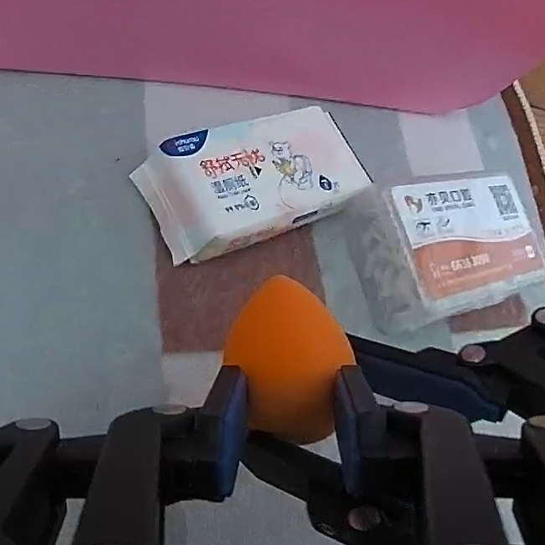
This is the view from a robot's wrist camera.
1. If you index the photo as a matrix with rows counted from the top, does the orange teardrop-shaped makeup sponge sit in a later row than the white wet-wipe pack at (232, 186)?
yes
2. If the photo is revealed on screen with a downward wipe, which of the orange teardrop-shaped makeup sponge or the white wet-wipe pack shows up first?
the white wet-wipe pack
